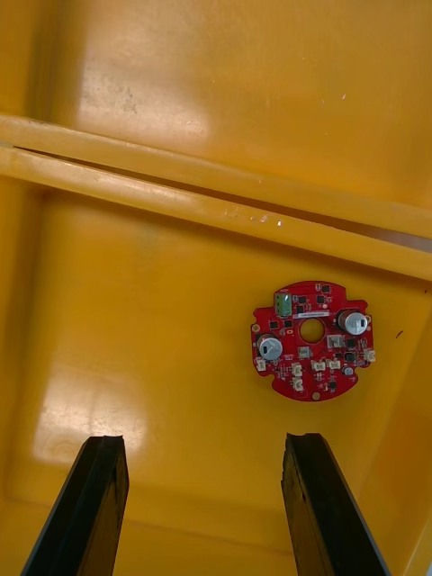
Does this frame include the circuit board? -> yes
